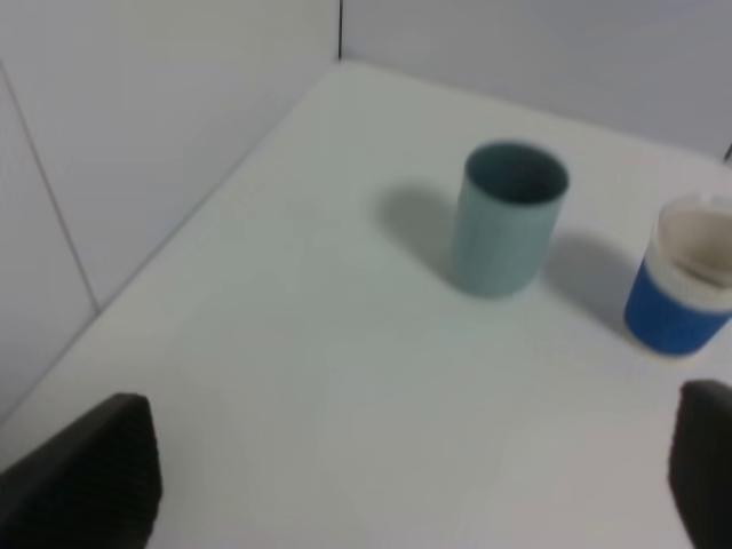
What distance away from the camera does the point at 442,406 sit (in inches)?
15.74

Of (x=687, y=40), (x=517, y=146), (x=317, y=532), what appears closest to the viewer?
(x=317, y=532)

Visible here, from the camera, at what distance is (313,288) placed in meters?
0.458

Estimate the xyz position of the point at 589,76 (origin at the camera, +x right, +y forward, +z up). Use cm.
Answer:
(18.7, 60.4, 17.4)

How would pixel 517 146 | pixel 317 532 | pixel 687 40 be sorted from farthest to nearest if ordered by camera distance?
1. pixel 687 40
2. pixel 517 146
3. pixel 317 532

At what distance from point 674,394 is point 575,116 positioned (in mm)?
304

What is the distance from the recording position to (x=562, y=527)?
0.353 m

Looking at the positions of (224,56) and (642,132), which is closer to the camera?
(224,56)

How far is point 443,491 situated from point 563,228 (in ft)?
0.786

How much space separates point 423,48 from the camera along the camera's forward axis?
2.137ft

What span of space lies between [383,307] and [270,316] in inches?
2.88

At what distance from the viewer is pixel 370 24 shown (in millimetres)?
659

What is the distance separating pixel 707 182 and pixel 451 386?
0.317 meters

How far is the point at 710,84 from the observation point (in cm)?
56.9

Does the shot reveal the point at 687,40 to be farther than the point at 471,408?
Yes

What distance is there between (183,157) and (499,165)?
0.691 feet

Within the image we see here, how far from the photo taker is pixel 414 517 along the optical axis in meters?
0.351

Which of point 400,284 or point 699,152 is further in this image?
point 699,152

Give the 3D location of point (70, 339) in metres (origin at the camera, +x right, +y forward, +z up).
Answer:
(-0.180, 0.416, -0.036)

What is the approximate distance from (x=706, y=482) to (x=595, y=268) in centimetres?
41.9

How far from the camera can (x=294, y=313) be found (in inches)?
17.38

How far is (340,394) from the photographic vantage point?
0.400 metres

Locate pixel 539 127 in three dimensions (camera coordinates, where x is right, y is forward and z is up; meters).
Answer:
(0.148, 0.620, 0.134)
